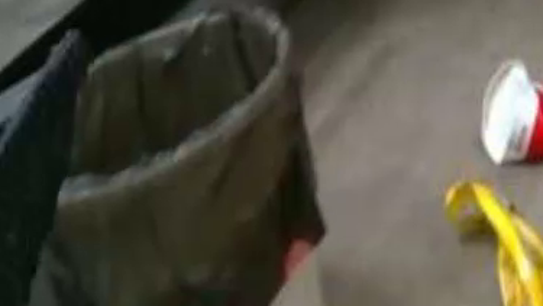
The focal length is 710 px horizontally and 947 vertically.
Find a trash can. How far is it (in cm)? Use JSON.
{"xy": [190, 219], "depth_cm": 51.6}
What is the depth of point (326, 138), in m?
1.02
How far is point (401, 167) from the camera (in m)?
0.91
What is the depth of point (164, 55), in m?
0.70
